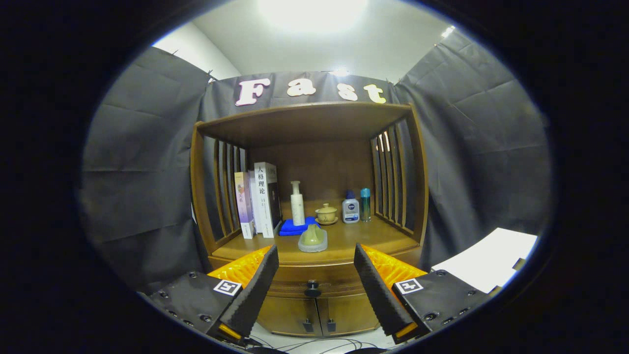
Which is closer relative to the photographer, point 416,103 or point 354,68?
point 416,103

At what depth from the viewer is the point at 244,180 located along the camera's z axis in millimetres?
447

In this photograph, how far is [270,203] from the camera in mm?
485

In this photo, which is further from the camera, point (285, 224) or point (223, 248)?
point (285, 224)

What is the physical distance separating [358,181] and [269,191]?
0.364 metres

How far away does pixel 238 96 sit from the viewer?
903 mm

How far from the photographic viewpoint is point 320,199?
0.656 metres

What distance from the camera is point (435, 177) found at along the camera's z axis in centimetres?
84.6

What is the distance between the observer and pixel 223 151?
43.6cm

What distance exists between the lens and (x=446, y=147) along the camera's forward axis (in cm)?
78.8

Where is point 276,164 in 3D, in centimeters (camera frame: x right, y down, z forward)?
(-17.2, -9.1, 64.8)

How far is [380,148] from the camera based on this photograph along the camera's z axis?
536 millimetres

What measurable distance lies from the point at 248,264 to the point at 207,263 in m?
1.083

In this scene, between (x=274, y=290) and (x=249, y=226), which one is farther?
(x=249, y=226)

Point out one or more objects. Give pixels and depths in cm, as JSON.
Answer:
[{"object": "white book", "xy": [265, 199], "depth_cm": 45.9}, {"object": "pale purple book", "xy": [242, 201], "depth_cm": 44.0}, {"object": "square black-and-white marker tag", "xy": [227, 287], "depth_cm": 5.8}, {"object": "small blue-and-white bottle", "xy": [351, 209], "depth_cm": 56.1}]

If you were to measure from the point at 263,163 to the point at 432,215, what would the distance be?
1.015 metres

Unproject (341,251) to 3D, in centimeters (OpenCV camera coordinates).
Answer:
(5.5, 18.4, 34.5)

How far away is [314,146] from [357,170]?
211mm
